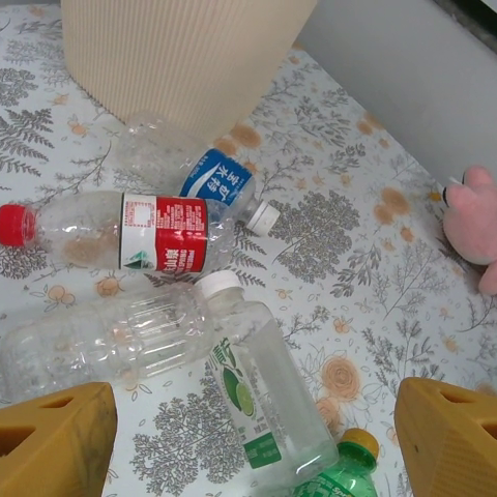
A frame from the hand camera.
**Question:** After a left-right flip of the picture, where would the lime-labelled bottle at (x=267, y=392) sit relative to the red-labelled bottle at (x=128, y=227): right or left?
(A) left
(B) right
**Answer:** A

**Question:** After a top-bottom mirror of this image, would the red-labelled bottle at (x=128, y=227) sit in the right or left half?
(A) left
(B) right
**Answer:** A

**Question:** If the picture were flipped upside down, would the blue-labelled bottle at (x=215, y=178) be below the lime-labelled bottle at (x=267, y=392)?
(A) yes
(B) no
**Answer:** A

